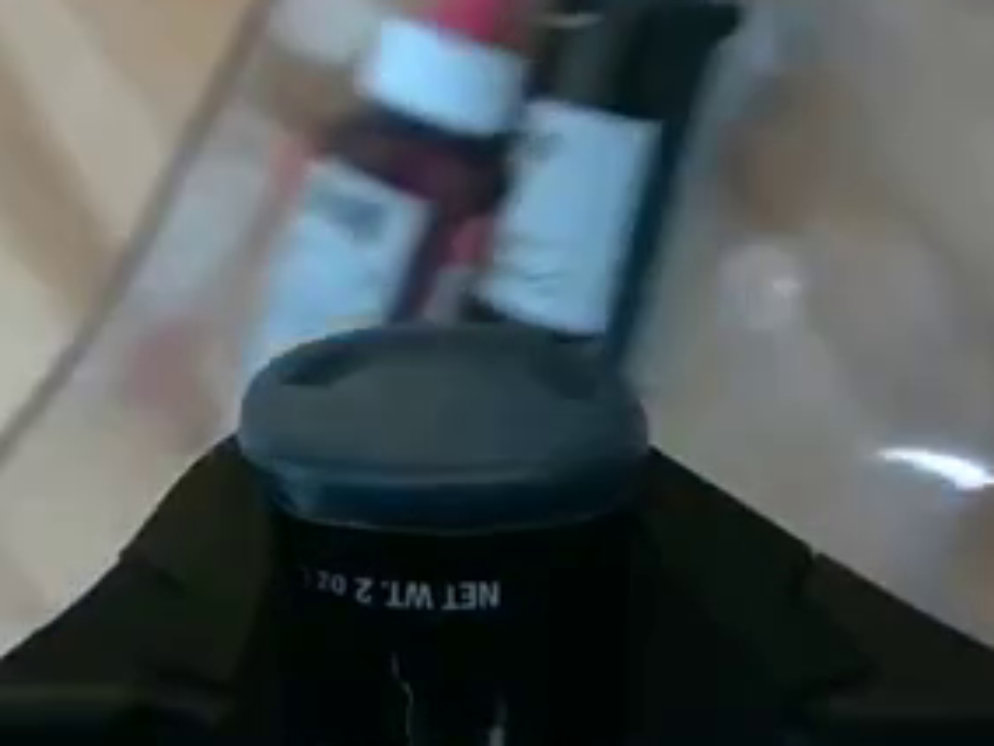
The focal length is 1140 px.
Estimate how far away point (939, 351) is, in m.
0.22
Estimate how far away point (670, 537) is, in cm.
7.8
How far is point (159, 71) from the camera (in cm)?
23.8
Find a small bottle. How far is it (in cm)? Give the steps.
Pixel: (400, 190)
Edges: (339, 122), (500, 180)
Span in the image = √((500 - 339)² + (180 - 122)²) = 171 px
True span ≈ 3.3 cm
Distance = focal length × true span / span in the image = 1140 × 3.3 / 171 = 22.0 cm
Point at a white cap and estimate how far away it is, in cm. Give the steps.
Pixel: (439, 75)
Edges: (372, 53), (517, 105)
Span in the image = √((517 - 372)² + (105 - 53)²) = 154 px
True span ≈ 2.8 cm
Distance = focal length × true span / span in the image = 1140 × 2.8 / 154 = 20.7 cm
